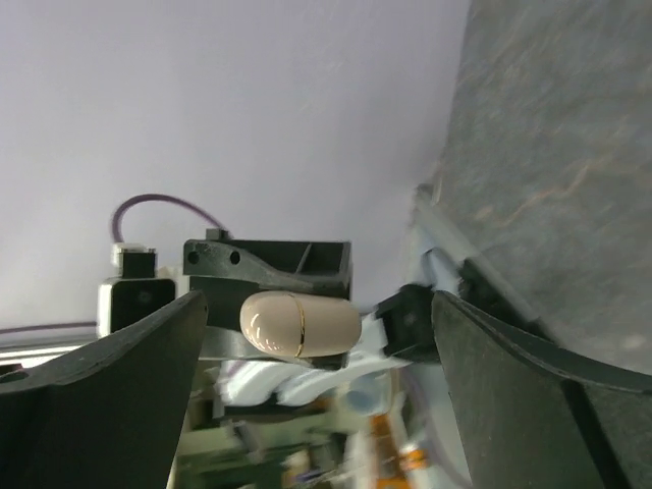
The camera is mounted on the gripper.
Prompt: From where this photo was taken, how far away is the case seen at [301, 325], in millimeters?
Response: 145 millimeters.

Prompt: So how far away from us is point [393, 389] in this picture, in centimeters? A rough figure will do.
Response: 86 centimeters.

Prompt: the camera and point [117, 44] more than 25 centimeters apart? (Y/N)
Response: Y.

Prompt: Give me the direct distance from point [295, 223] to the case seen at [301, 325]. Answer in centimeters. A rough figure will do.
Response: 60 centimeters.

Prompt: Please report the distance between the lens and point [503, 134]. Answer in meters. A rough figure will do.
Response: 0.46 meters.

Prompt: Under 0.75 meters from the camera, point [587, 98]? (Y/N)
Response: Y.

